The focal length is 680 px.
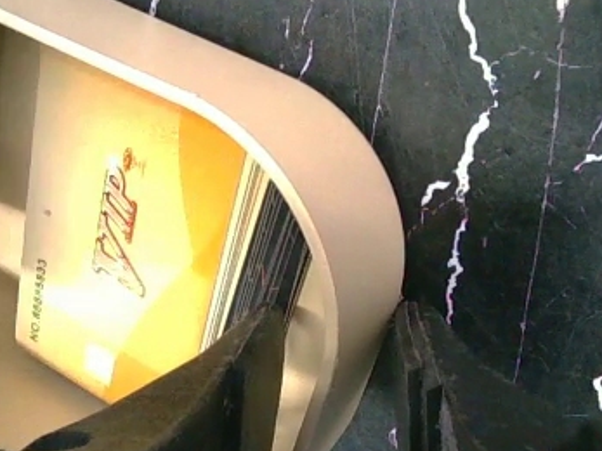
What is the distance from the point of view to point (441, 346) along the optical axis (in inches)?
4.29

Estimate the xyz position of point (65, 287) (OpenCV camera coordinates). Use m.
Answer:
(-0.056, 0.015, 0.171)

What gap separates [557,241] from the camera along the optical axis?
0.429ft

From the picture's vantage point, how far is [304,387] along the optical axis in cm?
15.4

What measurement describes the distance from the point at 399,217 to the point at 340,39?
3.9 cm

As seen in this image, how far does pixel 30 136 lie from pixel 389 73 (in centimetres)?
8.9

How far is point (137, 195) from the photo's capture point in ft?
0.497

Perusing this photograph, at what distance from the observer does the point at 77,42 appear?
120mm

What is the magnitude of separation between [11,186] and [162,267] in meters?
0.052

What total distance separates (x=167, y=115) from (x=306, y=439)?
2.76 inches

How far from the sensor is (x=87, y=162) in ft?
0.514

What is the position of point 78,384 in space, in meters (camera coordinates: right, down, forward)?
(-0.056, 0.040, 0.178)

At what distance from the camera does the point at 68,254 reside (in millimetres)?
167

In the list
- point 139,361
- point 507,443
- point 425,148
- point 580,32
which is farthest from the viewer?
point 139,361

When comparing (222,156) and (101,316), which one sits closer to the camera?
(222,156)

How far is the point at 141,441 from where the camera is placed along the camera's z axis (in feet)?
0.242

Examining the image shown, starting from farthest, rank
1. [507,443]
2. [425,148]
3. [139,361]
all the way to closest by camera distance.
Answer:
[139,361] → [425,148] → [507,443]

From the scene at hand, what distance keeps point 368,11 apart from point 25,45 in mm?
83

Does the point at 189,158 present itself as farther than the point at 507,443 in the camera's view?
Yes

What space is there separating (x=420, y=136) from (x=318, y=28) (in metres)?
0.031

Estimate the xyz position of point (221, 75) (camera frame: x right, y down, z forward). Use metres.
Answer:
(-0.014, -0.027, 0.125)

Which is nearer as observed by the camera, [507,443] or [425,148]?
[507,443]

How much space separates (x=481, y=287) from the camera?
141mm
